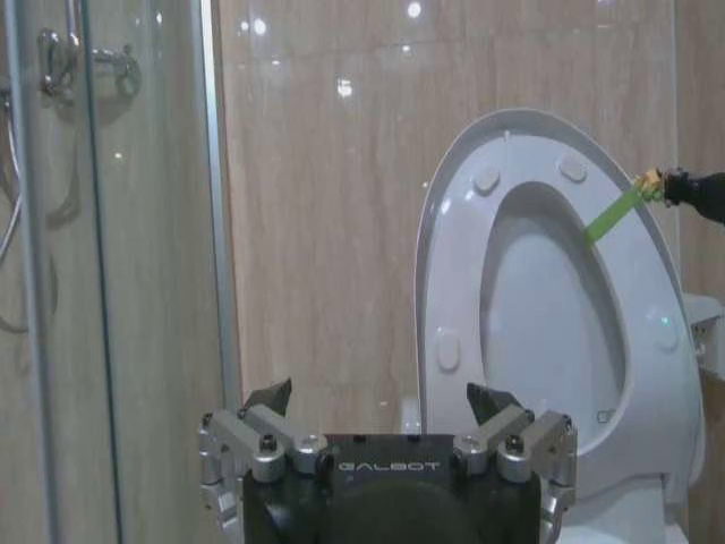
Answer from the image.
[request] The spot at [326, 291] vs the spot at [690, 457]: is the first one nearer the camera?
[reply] No
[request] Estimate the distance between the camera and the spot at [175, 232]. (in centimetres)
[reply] 74.2 cm, roughly.
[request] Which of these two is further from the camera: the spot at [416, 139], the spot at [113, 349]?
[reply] The spot at [416, 139] lies farther out.
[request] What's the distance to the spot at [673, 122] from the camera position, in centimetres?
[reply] 81.7 cm or so.
